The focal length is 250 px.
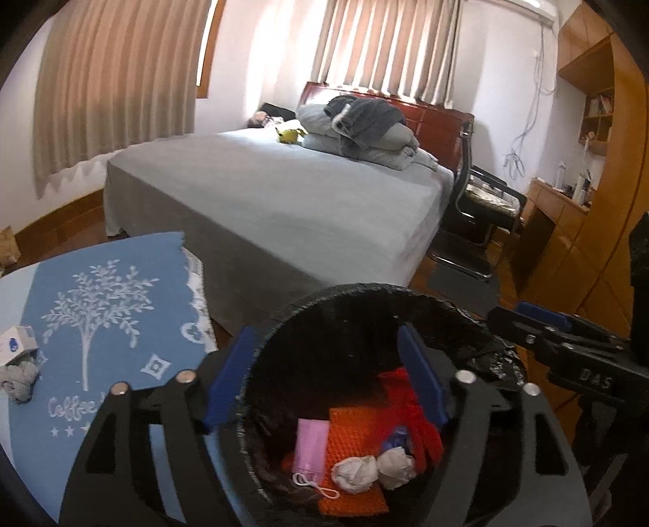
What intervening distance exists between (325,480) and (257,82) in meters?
3.221

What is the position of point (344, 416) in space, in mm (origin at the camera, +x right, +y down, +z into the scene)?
(23, 200, 289)

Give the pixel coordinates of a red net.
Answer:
(422, 422)

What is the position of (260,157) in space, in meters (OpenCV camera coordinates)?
(-0.309, -0.501, 1.044)

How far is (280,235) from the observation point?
531 mm

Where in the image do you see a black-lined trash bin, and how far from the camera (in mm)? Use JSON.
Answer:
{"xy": [365, 296], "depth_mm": 305}

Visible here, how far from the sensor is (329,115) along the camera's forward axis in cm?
128.6

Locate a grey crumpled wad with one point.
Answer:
(18, 377)

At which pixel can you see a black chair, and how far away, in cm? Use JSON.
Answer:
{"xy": [479, 211], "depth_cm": 126.0}

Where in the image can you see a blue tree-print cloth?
(102, 308)

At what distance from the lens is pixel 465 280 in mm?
1371

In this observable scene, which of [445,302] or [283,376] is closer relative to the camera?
[283,376]

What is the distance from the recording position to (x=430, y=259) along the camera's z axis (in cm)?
149.2

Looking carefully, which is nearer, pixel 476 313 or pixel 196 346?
pixel 196 346

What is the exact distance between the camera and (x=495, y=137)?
1626 mm

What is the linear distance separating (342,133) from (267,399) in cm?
137.5

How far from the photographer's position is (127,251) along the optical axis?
0.303m

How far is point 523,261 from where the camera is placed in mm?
1480

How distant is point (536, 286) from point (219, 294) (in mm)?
1744

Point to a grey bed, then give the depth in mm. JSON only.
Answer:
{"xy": [284, 195], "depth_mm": 677}

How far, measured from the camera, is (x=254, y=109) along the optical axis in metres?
2.427

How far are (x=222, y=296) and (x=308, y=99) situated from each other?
8.236 feet
